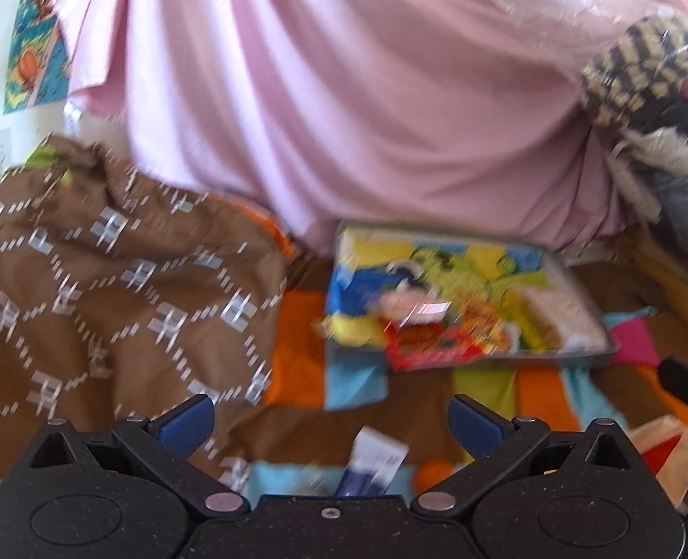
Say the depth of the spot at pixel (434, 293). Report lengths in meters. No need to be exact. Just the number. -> 0.46
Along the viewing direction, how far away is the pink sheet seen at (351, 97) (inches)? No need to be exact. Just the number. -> 19
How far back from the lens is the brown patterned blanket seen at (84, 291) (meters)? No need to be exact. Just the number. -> 0.26
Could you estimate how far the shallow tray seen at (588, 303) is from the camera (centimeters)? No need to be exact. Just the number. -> 42
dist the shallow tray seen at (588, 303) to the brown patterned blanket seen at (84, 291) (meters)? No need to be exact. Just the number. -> 0.59
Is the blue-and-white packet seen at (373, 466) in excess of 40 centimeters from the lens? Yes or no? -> No
